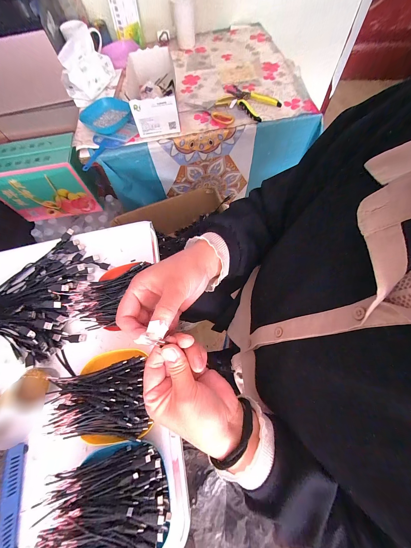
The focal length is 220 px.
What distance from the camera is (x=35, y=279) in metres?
0.461

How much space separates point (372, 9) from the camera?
1.116 m

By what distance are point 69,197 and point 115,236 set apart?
1.550 ft

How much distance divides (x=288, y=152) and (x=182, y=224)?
475 mm

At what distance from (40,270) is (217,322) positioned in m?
0.429

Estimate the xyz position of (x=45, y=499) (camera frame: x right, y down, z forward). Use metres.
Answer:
(-0.226, 0.319, 0.306)

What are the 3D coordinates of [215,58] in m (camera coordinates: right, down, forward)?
(0.036, -0.764, 0.767)

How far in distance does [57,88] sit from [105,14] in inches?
12.39

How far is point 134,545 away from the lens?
11.11 inches

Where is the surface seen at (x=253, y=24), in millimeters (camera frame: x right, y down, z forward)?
(180, -927, 804)

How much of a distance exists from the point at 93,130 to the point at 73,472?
782 mm

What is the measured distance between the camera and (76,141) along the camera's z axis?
0.617 meters

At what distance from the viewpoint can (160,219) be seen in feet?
2.914

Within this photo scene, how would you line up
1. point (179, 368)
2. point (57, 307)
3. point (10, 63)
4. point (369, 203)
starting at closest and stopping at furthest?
point (369, 203) → point (179, 368) → point (57, 307) → point (10, 63)

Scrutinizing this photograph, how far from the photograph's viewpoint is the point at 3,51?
559 mm

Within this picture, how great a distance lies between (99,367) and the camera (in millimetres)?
388

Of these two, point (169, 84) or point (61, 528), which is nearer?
point (61, 528)

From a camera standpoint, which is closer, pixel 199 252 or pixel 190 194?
pixel 199 252

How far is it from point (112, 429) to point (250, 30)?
1282 millimetres

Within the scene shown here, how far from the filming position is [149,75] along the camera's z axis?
0.665 m

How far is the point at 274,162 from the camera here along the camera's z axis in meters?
0.768

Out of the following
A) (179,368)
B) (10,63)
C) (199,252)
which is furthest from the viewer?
(10,63)
